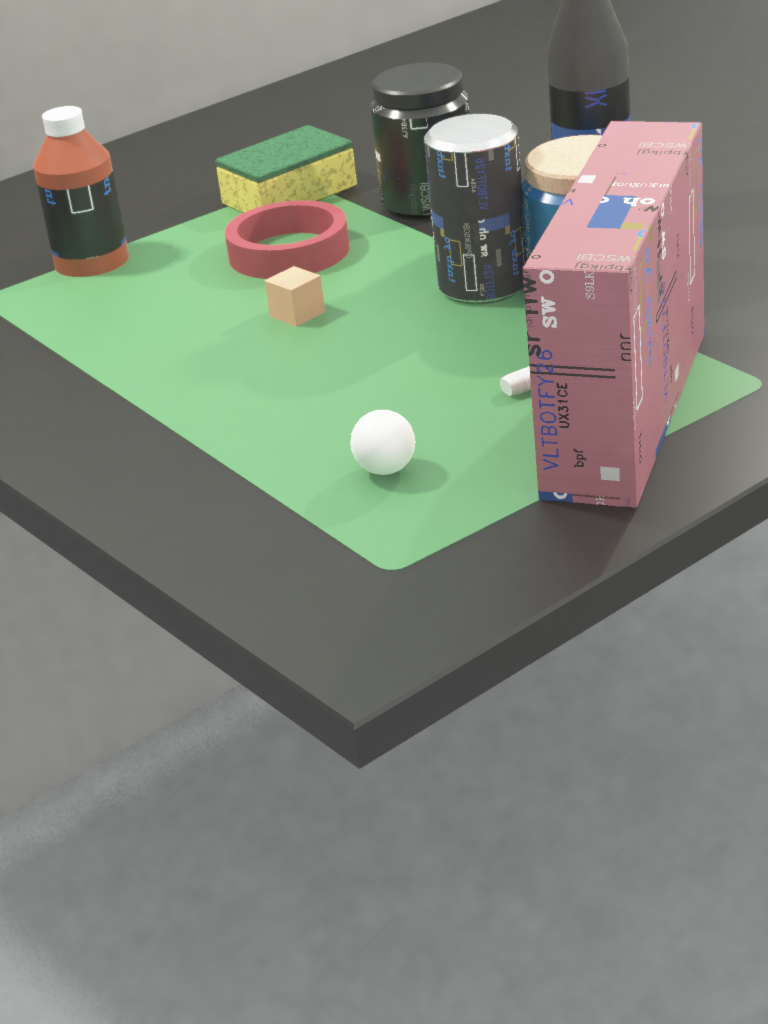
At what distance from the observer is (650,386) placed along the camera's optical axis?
3.538ft

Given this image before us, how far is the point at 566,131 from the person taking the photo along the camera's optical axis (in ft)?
4.492

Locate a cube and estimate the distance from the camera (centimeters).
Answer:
(295, 296), 131.4 centimeters

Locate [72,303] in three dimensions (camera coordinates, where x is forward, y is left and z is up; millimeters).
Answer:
(1399, 238, 159)

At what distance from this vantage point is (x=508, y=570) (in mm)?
1031

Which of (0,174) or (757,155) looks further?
(0,174)

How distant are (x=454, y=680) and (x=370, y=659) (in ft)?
0.152

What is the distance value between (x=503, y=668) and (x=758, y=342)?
366mm

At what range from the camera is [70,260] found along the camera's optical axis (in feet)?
4.704

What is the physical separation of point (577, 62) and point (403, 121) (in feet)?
0.507

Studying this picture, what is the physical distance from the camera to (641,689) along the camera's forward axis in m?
2.019

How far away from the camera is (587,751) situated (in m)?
1.939

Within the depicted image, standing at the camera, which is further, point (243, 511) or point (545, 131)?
point (545, 131)

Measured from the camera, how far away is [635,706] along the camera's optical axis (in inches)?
78.52

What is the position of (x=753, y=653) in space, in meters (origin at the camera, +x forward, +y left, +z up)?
(2.052, -0.414, -0.158)

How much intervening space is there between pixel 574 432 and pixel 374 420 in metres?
0.129

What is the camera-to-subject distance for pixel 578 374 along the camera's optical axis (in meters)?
1.034

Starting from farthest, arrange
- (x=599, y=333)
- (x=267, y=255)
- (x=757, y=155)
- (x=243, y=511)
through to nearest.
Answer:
(x=757, y=155) > (x=267, y=255) > (x=243, y=511) > (x=599, y=333)

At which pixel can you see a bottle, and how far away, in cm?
(78, 198), 140.5 cm
